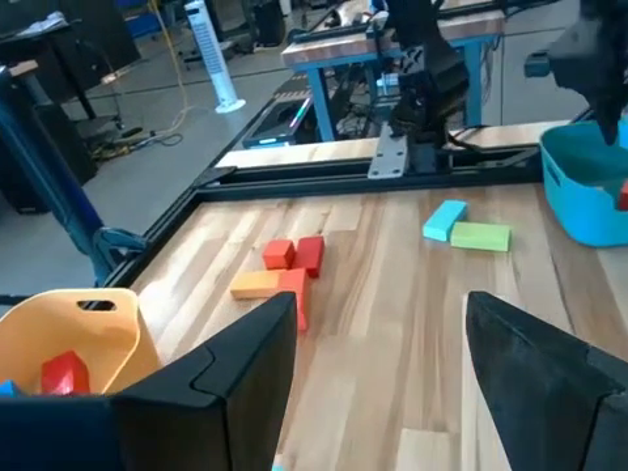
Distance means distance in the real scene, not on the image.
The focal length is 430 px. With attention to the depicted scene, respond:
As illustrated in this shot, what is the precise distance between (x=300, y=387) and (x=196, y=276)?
234mm

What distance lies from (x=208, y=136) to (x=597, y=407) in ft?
12.40

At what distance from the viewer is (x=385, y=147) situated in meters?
0.66

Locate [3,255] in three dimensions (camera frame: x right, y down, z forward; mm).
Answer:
(-1882, 124, 2718)

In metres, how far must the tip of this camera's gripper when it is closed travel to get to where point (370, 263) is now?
0.38

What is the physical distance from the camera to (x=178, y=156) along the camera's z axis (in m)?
3.41

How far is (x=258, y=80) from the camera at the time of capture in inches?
186.39

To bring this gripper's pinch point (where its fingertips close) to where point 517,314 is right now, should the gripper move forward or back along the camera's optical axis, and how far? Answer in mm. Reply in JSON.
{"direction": "back", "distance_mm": 21}

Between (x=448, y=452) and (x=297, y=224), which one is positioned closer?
(x=448, y=452)

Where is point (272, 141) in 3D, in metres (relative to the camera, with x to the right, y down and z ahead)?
(-0.165, -0.386, 1.773)

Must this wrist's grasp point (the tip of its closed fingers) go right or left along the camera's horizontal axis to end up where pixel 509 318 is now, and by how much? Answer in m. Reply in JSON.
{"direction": "right", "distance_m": 0.022}

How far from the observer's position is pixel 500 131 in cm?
64.9

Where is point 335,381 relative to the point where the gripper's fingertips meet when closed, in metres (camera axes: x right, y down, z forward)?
(0.000, 0.107, 0.258)

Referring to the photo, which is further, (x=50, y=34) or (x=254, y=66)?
(x=254, y=66)

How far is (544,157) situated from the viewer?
1.448 feet

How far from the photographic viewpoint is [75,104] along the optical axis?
4606 millimetres

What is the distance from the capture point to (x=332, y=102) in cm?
169.4

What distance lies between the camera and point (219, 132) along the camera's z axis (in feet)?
12.03

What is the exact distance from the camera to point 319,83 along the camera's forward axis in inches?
63.69

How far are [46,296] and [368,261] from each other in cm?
32.8

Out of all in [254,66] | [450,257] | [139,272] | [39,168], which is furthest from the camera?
[254,66]

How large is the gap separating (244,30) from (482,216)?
595.0cm

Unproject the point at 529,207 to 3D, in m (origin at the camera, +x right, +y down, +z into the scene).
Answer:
(0.259, -0.034, 0.490)

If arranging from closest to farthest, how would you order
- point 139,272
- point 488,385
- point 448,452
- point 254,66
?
point 488,385, point 448,452, point 139,272, point 254,66

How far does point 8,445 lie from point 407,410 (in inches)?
12.93

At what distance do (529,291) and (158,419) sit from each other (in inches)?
16.22

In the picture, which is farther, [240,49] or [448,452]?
[240,49]
